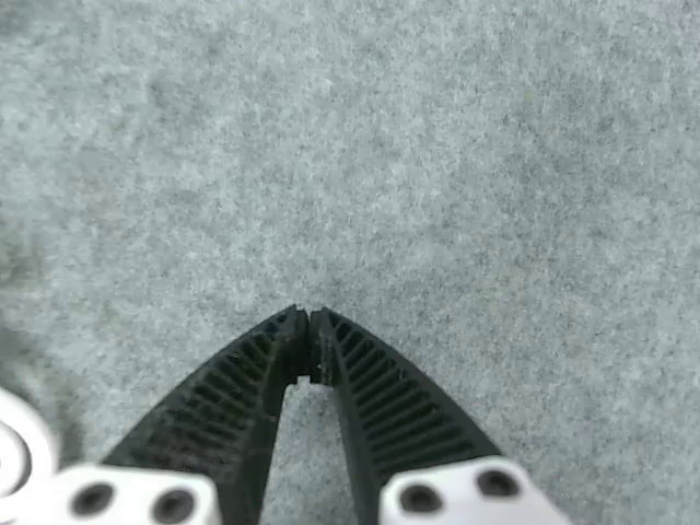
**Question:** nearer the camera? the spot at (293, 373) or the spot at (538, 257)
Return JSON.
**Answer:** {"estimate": "spot at (293, 373)"}

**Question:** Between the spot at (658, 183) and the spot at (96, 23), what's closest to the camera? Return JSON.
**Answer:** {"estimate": "spot at (96, 23)"}

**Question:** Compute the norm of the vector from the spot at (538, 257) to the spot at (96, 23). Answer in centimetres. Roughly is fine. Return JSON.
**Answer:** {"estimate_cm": 14}

